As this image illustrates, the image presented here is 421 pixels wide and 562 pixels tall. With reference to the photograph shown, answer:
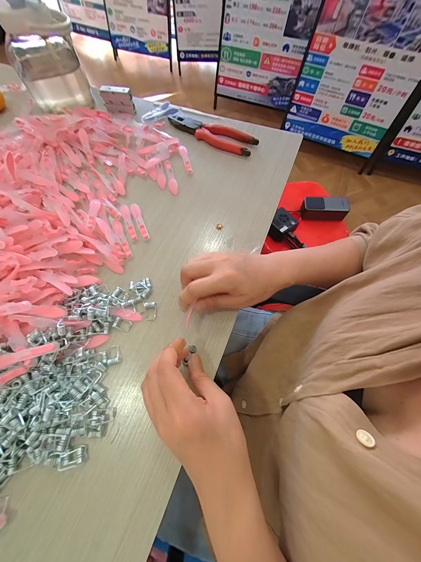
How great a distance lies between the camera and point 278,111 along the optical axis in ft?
4.92

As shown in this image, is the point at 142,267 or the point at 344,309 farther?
the point at 142,267

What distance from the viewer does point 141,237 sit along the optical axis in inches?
13.01

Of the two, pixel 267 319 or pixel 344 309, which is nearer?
pixel 344 309

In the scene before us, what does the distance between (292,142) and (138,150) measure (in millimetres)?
290

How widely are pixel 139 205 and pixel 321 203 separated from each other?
1.809 feet

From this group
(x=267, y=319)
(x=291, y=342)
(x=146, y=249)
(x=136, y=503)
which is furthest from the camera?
(x=267, y=319)

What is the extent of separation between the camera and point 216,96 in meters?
1.57

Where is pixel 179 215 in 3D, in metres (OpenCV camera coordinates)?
(-0.050, -0.107, 0.352)

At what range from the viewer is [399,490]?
0.12 metres

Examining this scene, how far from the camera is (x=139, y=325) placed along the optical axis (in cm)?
28.3

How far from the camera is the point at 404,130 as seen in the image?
3.889ft

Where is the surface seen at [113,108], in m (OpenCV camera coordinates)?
(-0.198, -0.350, 0.439)

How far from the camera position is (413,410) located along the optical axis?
160 millimetres

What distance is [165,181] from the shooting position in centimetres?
37.0

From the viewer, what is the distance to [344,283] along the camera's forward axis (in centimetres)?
25.8

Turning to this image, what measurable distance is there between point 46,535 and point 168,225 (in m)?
0.37

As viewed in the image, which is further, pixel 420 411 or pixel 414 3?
pixel 414 3

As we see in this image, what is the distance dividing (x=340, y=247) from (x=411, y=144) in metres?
1.52

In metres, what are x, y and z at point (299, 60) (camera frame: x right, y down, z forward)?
(0.557, -1.389, 1.359)

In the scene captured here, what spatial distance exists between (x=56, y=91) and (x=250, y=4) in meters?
1.51

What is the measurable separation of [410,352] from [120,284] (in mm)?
318

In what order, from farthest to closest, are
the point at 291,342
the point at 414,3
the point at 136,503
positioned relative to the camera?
the point at 414,3
the point at 291,342
the point at 136,503
